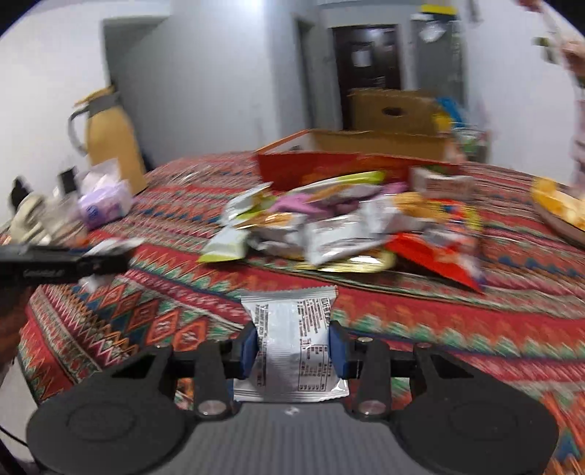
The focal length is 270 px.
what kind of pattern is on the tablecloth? Multicolored stripes with floral motifs
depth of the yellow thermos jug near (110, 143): Roughly 498 mm.
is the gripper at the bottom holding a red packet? No, the packet there is silvery white
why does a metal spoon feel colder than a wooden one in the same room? Metal conducts heat away from your hand faster than wood does.
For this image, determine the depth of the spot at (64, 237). Roughly 331 mm.
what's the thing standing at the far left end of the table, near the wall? It's a yellowish jug with a dark handle.
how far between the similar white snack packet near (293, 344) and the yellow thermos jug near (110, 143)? Roughly 666 mm.
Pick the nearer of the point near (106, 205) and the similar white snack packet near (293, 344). The similar white snack packet.
